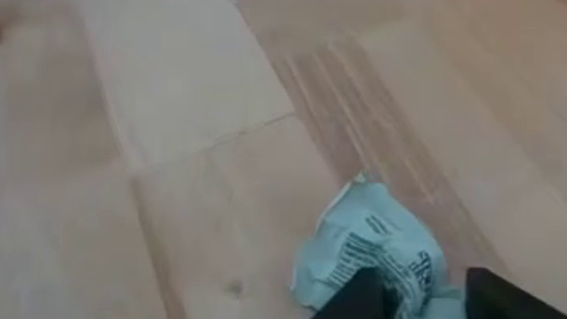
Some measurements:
Which would the camera see as farther away: the point at <506, 92> or the point at <45, 44>?
Answer:
the point at <45, 44>
Can you tell how far the point at <45, 63> is from the camera?
Answer:
14.9 cm
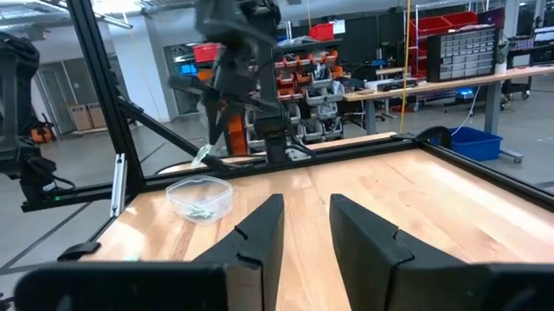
Which would the camera see as farther away: the point at <526, 258> or the point at <142, 195>?
Answer:
the point at <142, 195>
Can you tell how far the point at <502, 110> is from the camera?
Answer:
400.6 cm
